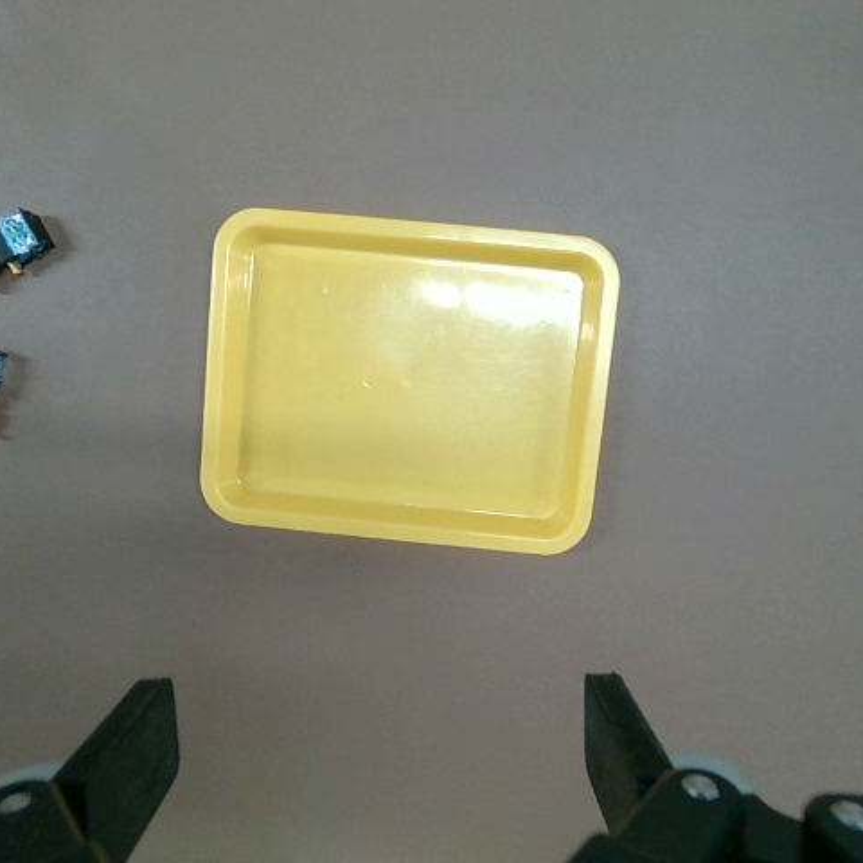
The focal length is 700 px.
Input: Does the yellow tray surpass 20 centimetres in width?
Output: Yes
